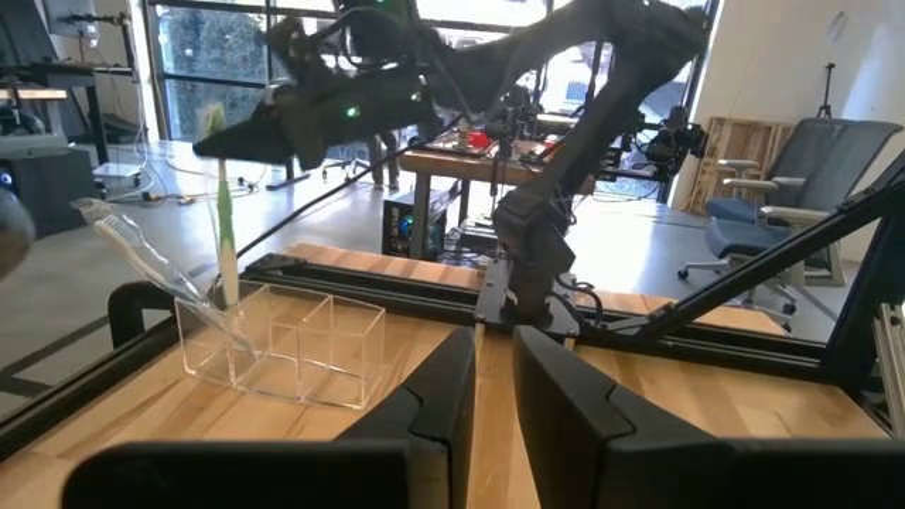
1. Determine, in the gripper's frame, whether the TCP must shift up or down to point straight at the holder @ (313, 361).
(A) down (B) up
(A)
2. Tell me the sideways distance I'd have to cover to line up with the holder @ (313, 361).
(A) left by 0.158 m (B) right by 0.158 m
(A)
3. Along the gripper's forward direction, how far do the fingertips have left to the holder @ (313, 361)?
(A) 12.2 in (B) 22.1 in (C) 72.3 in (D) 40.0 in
(A)
